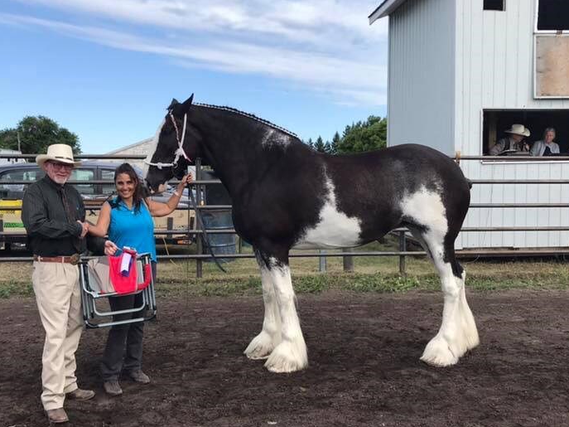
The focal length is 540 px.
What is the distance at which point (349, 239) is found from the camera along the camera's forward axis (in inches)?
164

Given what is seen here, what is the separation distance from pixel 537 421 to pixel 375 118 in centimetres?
4778

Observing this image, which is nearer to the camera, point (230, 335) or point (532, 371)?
point (532, 371)

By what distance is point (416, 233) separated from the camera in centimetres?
444

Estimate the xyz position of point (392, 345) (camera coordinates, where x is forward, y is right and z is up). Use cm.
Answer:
(463, 92, -112)

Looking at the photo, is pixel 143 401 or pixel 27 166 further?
pixel 27 166

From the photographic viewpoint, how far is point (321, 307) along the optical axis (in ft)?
19.9

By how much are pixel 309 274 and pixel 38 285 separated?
4982mm

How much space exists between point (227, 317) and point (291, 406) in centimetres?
237

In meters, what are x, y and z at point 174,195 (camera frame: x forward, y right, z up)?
(4.02, -0.82, 0.13)

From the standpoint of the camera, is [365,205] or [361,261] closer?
[365,205]

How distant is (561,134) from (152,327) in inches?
388

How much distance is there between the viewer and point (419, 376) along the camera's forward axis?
152 inches

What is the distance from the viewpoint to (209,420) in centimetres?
310

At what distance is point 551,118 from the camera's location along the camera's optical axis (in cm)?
1127

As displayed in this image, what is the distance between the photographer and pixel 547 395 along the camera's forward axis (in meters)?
3.45

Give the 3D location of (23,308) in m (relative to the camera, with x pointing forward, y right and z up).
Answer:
(6.01, -2.90, -1.06)

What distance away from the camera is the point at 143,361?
4233 millimetres

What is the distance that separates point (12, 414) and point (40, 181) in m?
1.39

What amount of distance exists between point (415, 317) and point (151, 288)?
303 cm

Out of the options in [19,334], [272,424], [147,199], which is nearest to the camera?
[272,424]

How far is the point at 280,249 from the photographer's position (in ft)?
13.2

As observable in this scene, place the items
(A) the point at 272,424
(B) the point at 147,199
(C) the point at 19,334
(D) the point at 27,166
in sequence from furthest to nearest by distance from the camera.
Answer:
(D) the point at 27,166
(C) the point at 19,334
(B) the point at 147,199
(A) the point at 272,424
